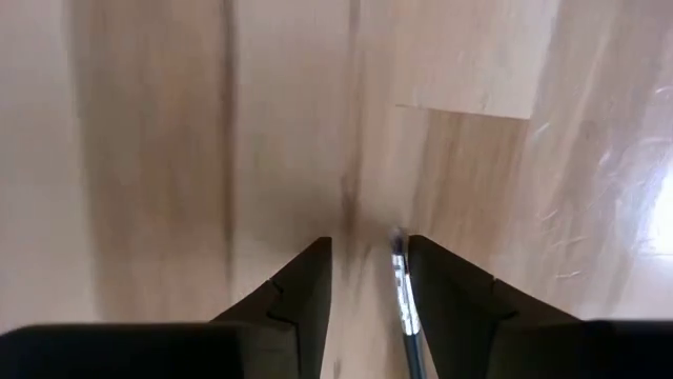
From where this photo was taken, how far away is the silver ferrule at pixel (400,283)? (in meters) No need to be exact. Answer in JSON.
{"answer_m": 0.11}

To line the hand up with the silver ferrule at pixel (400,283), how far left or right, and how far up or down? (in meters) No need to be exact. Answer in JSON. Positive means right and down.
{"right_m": 0.01, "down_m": 0.01}

